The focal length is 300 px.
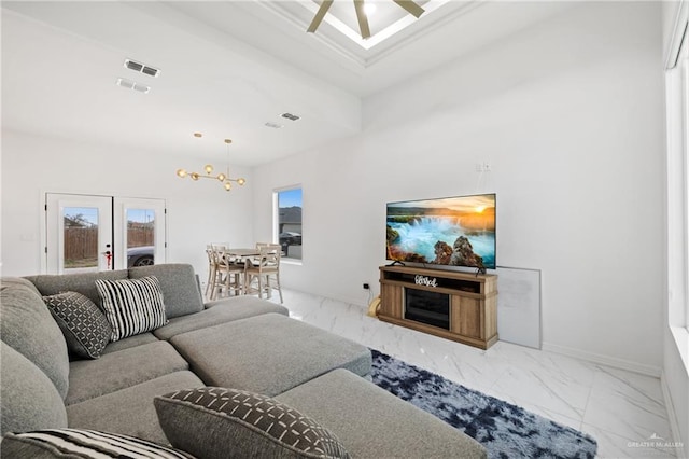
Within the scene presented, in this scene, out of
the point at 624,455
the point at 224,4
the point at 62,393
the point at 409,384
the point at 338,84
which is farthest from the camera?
the point at 338,84

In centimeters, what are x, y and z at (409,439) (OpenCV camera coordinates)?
(22, 71, 101)

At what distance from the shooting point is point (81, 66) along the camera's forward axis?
9.36 ft

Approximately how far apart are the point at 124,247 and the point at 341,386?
583cm

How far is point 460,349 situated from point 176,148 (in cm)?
571

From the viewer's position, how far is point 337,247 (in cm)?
501

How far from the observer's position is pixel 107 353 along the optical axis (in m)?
1.76

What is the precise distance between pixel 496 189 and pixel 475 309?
1294mm

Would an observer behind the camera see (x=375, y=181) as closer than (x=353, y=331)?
No

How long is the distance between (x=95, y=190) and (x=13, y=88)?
224 centimetres

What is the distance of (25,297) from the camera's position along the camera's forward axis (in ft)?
4.82

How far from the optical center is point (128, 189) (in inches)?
219

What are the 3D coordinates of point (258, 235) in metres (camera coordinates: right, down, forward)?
(-2.04, 0.14, 7.12)

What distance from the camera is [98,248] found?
526 centimetres

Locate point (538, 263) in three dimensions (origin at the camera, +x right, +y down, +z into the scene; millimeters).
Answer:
(1901, 332, 2920)

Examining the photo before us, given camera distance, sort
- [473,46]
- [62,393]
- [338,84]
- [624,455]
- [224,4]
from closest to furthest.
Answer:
1. [62,393]
2. [624,455]
3. [224,4]
4. [473,46]
5. [338,84]

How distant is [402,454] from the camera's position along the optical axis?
946mm

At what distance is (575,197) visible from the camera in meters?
2.71

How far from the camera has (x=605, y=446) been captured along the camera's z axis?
5.26ft

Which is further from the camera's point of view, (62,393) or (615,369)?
(615,369)

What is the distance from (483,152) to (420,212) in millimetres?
942

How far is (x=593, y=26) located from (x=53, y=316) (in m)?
4.57

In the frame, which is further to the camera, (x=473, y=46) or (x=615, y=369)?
(x=473, y=46)
